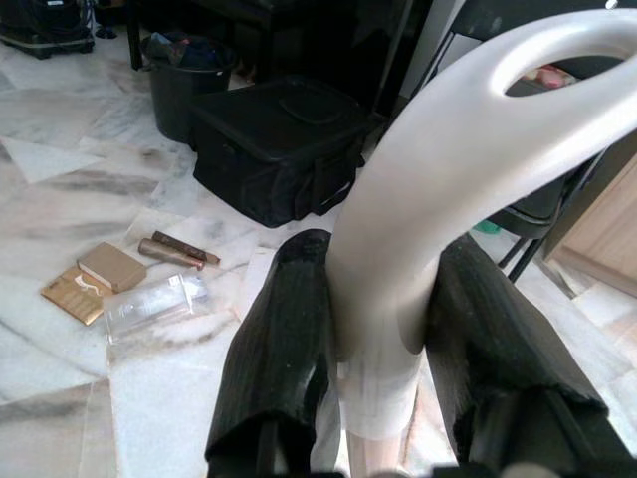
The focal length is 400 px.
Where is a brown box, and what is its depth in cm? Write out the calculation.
Pixel: (115, 269)
Edge pixels: (89, 252), (136, 283)
Size in the image = sqrt((136 - 89)^2 + (283 - 252)^2) = 56 px
Real size ≈ 12.7 cm
Depth = focal length * real size / size in the image = 400 * 12.7 / 56 = 90.7 cm
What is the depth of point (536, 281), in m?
1.210
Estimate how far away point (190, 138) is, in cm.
126.6
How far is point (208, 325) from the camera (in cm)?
85.2
